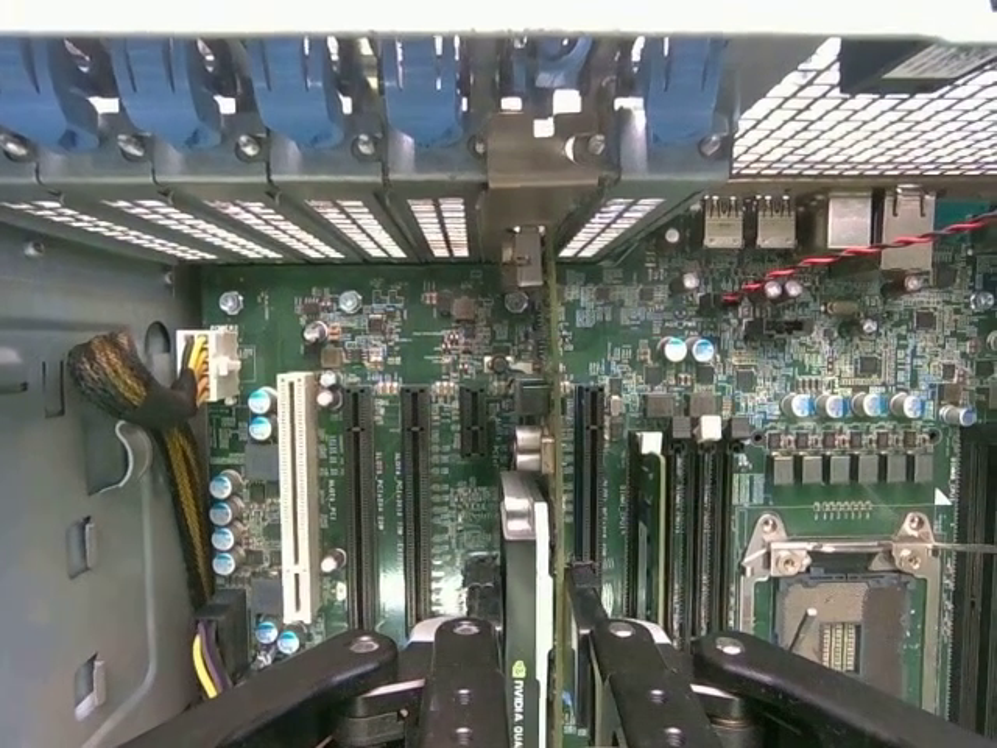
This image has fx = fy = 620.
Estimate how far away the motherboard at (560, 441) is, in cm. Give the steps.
Physical size ≈ 27.8 cm
Edge pixels: (208, 418), (959, 469)
Size in the image = √((959 − 208)² + (469 − 418)²) = 753 px
Depth = focal length × physical size ÷ size in the image = 620 × 27.8 ÷ 753 = 22.9 cm
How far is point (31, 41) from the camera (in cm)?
9.1
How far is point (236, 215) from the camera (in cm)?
13.7
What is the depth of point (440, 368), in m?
0.220
